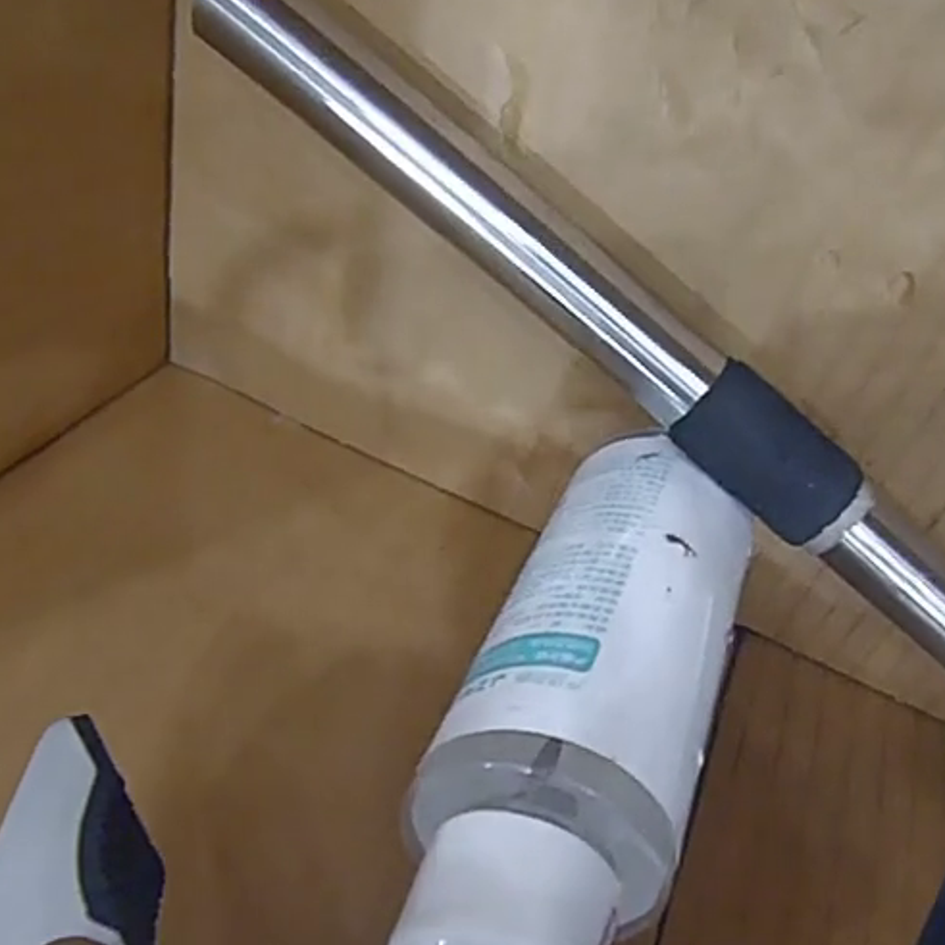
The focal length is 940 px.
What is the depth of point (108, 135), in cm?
15.9
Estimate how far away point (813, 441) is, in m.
0.170
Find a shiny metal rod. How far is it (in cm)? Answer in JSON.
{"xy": [264, 8], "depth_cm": 14.9}
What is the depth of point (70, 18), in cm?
13.9
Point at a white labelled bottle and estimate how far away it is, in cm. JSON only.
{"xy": [555, 784], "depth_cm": 12.0}
